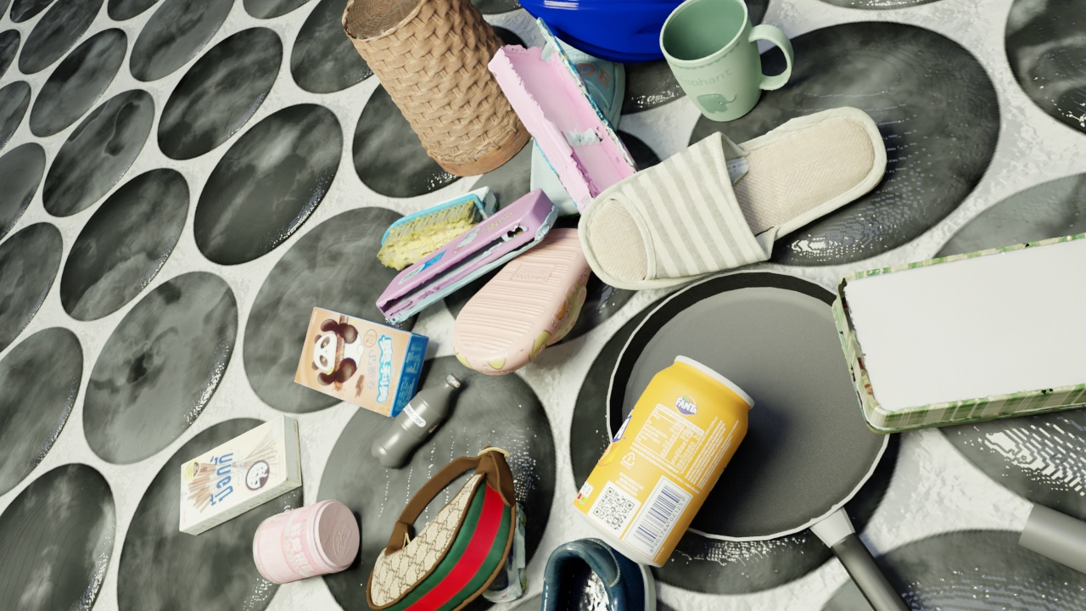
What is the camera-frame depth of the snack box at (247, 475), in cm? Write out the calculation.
Opposite edges: (179, 503), (299, 446)
Real size across the line of sight ≈ 14.5 cm
Size in pixels = sqrt((299 - 179)^2 + (503 - 446)^2) = 133 px
Focal length ≈ 780 px
Distance from the camera = focal length * real size / size in pixels = 780 * 14.5 / 133 = 85.0 cm
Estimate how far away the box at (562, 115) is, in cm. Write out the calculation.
Opposite edges: (508, 45), (600, 193)
Real size across the line of sight ≈ 16.4 cm
Size in pixels = sqrt((600 - 508)^2 + (193 - 45)^2) = 174 px
Distance from the camera = focal length * real size / size in pixels = 780 * 16.4 / 174 = 73.5 cm
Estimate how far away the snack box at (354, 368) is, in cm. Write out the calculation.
Opposite edges: (302, 348), (418, 379)
Real size across the line of sight ≈ 12.8 cm
Size in pixels = sqrt((418 - 302)^2 + (379 - 348)^2) = 120 px
Distance from the camera = focal length * real size / size in pixels = 780 * 12.8 / 120 = 83.2 cm
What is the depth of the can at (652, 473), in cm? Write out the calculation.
Opposite edges: (724, 376), (615, 548)
Real size across the line of sight ≈ 15.0 cm
Size in pixels = sqrt((724 - 615)^2 + (548 - 376)^2) = 204 px
Distance from the camera = focal length * real size / size in pixels = 780 * 15.0 / 204 = 57.4 cm
